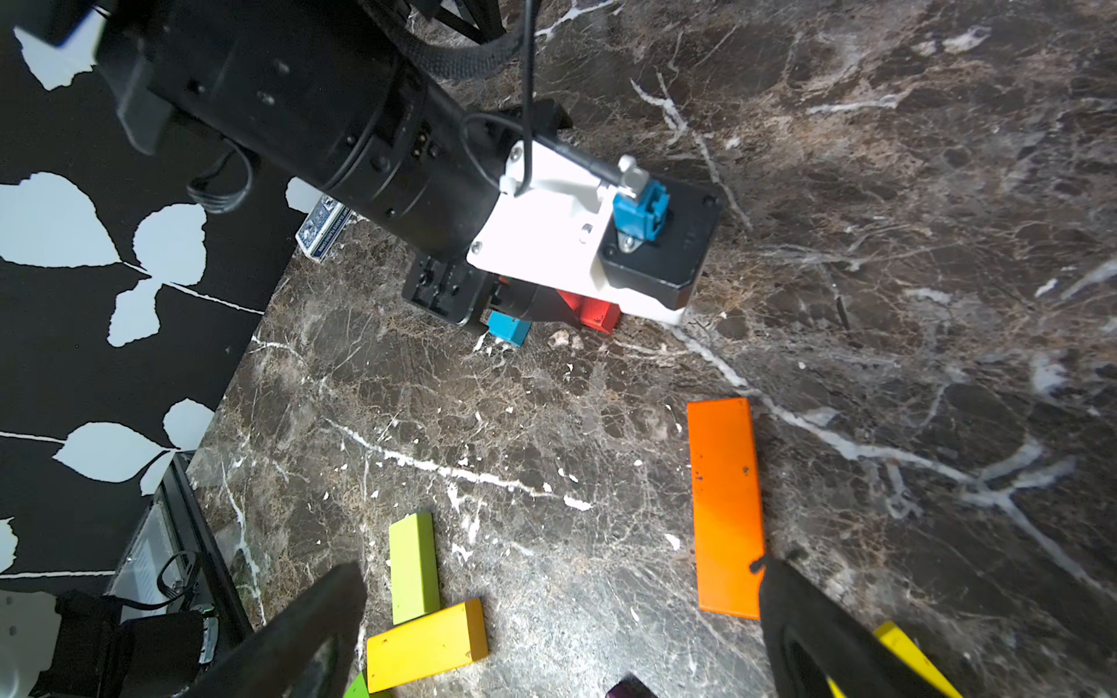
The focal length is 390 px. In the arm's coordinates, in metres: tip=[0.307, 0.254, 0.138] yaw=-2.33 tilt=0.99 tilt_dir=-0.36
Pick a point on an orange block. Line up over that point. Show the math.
Orange block: at (724, 508)
Spot straight below the gripper: (682, 564)
Offset right in the picture ≈ 0.025 m
Offset up in the picture ≈ 0.023 m
Picture right, in the arm's axes = (cos(yaw), sin(yaw)) = (cos(-2.33), sin(-2.33)) = (-0.688, -0.725)
Picture up, in the arm's axes = (-sin(yaw), cos(yaw)) = (0.725, -0.688)
Move = offset right × picture right + offset up × picture up = 0.025 × (-0.688, -0.725) + 0.023 × (0.725, -0.688) = (-0.001, -0.034) m
Goal = tip + move = (0.307, 0.254) + (-0.001, -0.034) = (0.306, 0.220) m
Length of the move = √((-0.001)² + (-0.034)²) = 0.034 m
Lined up before the move (within 0.02 m)? 0.034 ≥ 0.02, so no
